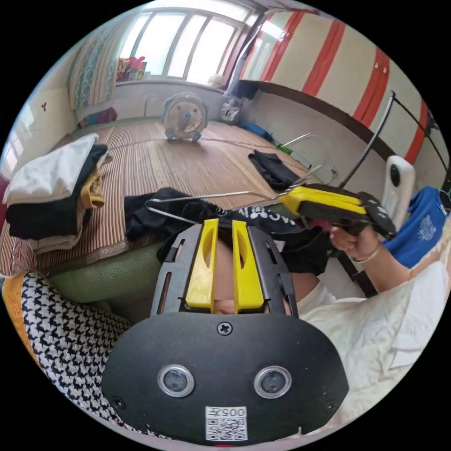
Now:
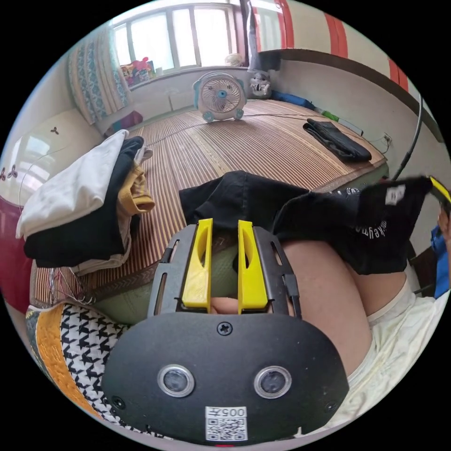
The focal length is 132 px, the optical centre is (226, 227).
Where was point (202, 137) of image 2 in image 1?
[157, 152]
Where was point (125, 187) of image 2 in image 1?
[86, 185]
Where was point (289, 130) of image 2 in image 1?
[234, 158]
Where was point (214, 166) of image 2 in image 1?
[157, 180]
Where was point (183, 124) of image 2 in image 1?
[147, 135]
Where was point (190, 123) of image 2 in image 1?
[153, 135]
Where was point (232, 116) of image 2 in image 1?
[190, 137]
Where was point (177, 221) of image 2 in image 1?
[119, 219]
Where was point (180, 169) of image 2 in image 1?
[130, 178]
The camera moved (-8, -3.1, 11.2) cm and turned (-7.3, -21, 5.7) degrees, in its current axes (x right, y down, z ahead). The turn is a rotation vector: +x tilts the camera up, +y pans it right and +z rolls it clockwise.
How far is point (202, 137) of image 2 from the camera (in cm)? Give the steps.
Match in image 1: (157, 152)
Lens distortion: too large to triangulate
Estimated depth ≈ 57.0 cm
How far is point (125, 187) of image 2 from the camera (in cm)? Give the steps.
Match in image 1: (86, 185)
Lens distortion: too large to triangulate
Estimated depth ≈ 22.6 cm
